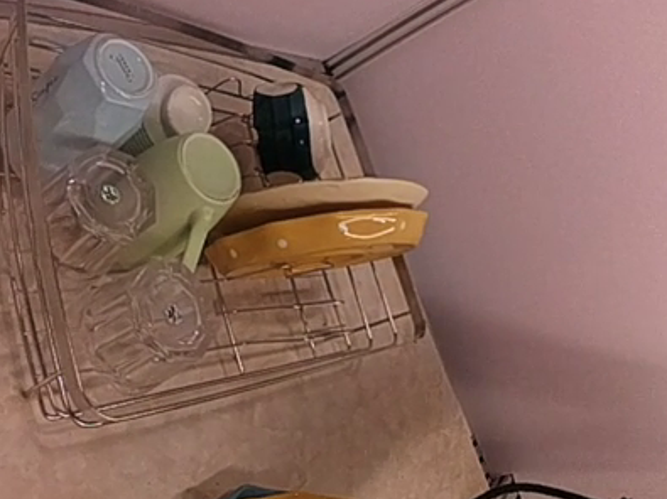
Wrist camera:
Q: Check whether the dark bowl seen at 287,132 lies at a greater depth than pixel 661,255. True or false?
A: False
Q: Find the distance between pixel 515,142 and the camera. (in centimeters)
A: It's about 85.1 cm away.
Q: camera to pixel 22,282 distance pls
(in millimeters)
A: That's 388 mm.
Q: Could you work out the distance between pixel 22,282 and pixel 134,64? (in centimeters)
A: I get 17.2 cm.
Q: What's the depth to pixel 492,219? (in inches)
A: Looks like 34.8 in.
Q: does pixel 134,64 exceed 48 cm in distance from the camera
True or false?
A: False
